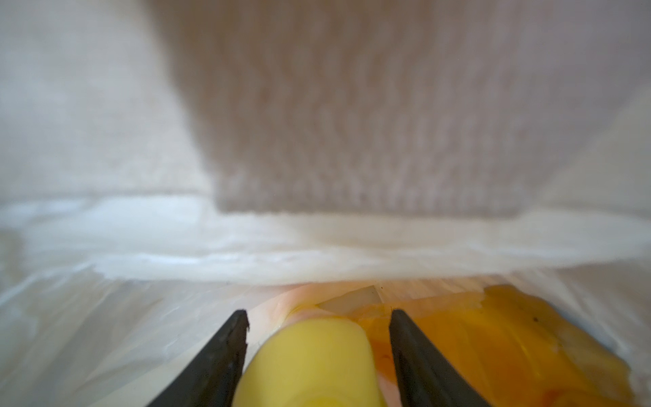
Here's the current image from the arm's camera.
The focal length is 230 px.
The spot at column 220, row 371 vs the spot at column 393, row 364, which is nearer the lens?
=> The spot at column 220, row 371
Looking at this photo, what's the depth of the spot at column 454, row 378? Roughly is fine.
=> 6 cm
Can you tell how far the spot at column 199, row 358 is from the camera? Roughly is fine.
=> 7 cm
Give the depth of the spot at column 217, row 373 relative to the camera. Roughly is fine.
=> 7 cm
